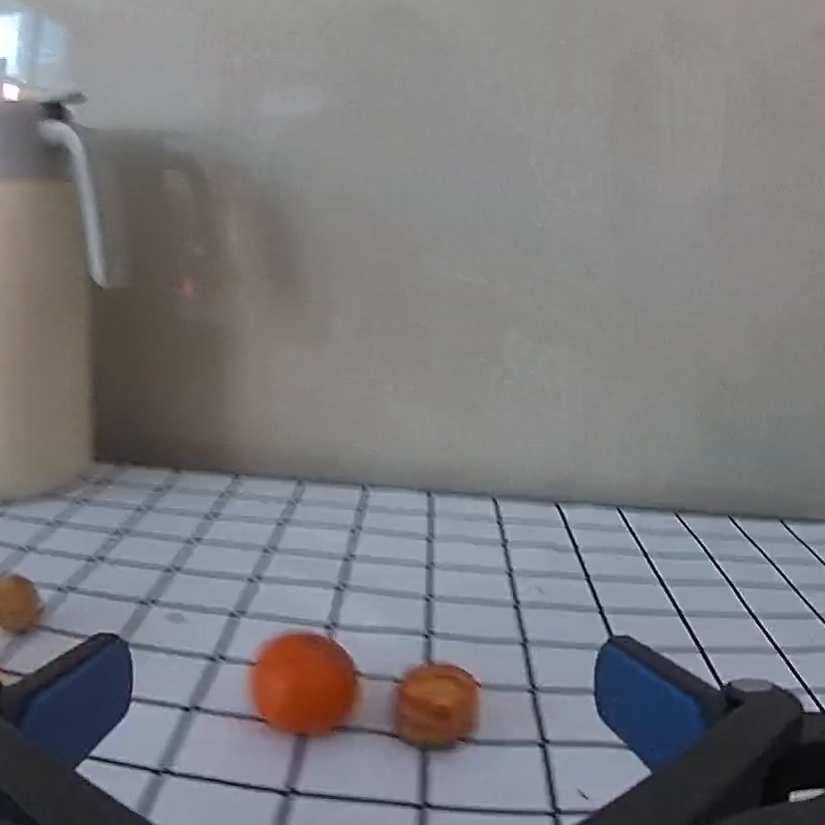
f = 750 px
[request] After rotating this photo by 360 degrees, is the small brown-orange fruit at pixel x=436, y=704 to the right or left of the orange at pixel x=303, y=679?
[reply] right
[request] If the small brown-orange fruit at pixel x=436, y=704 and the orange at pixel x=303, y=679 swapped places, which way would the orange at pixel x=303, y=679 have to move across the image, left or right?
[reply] right
